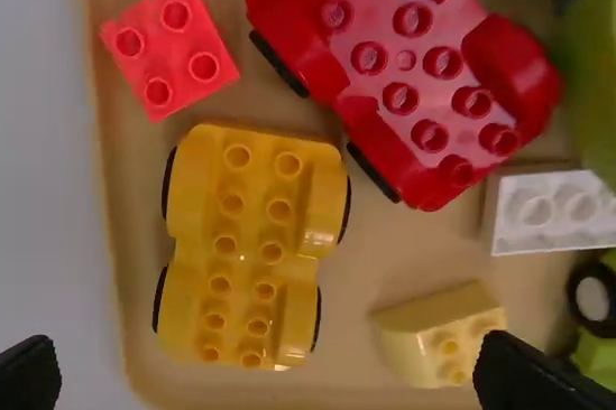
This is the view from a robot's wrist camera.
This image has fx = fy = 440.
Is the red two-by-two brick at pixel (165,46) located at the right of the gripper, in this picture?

Nope

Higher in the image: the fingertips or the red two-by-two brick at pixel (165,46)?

The red two-by-two brick at pixel (165,46)

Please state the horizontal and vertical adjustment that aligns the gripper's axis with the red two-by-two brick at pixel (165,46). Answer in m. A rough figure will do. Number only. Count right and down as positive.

(-0.03, -0.06)

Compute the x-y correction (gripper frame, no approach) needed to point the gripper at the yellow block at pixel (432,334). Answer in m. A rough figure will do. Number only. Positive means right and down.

(0.07, 0.05)

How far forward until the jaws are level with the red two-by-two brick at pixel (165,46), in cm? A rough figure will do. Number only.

7

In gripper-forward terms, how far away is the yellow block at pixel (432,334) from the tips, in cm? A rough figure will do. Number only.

6

